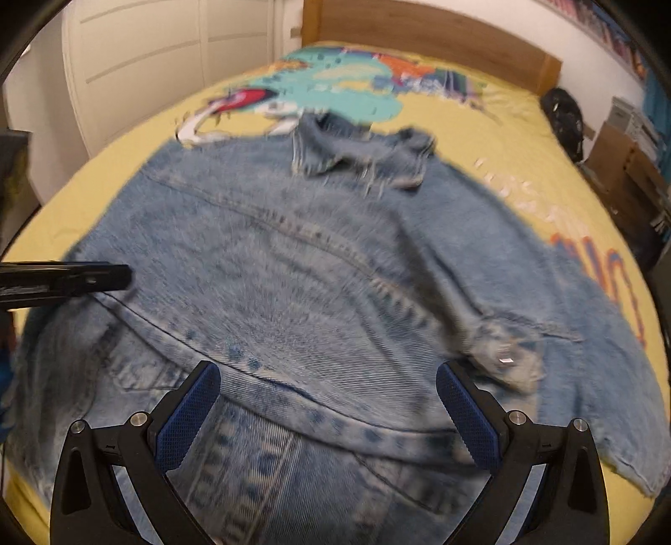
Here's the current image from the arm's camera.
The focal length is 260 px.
The distance separating the surface at (290, 404) and the surface at (230, 339) is roughly 53 millimetres.
The distance separating the surface at (242, 453) and the surface at (473, 352) is roughly 146 millimetres.
The distance separating the surface at (396, 69) and the surface at (300, 484) is roughly 1319 millimetres.
